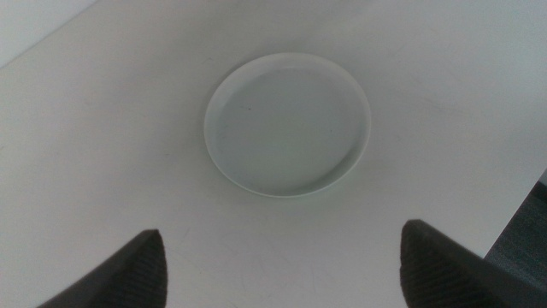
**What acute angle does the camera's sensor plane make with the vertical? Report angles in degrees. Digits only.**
61

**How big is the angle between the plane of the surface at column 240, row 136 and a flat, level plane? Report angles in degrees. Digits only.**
2

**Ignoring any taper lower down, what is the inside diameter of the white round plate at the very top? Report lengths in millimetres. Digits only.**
183

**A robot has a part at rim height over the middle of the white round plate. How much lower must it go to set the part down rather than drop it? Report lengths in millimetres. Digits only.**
10

